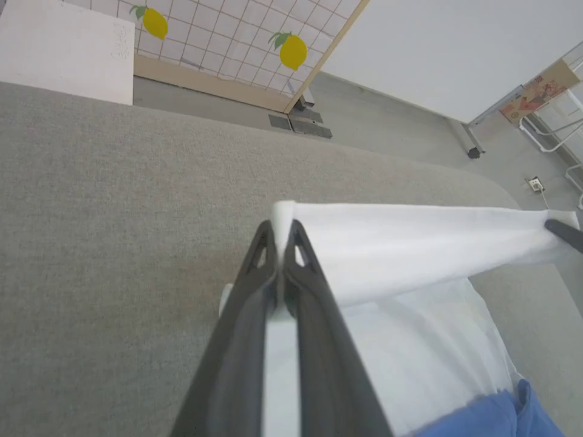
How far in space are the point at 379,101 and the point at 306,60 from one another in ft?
2.220

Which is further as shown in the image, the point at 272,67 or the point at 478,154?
the point at 478,154

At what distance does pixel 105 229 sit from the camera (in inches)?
7.70

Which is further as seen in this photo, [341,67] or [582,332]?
[341,67]

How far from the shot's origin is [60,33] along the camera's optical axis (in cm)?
49.4

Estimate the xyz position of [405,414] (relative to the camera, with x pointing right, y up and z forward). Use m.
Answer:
(0.093, -0.159, 0.251)

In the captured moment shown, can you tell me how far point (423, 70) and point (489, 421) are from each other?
1261mm

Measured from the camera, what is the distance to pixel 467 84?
1342mm

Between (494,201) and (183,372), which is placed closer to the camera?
(183,372)

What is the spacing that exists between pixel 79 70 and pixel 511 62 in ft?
5.187

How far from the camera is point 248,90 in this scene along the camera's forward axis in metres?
0.842

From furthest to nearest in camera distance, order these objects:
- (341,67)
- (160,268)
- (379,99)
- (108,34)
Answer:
(379,99) > (341,67) > (108,34) > (160,268)

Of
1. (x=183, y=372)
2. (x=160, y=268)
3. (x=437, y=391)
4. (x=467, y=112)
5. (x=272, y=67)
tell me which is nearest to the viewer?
(x=183, y=372)

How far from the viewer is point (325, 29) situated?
733 millimetres

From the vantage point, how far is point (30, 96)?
21.7 cm

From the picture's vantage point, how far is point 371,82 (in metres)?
1.198

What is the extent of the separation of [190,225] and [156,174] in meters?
0.054

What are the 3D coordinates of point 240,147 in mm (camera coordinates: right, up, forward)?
(-54, 76, 311)

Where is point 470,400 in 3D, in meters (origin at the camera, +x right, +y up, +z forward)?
(0.168, -0.171, 0.292)

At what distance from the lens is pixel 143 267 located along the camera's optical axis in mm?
196

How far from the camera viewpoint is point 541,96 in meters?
2.264

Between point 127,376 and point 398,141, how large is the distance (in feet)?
4.351

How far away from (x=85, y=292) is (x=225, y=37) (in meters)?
0.703
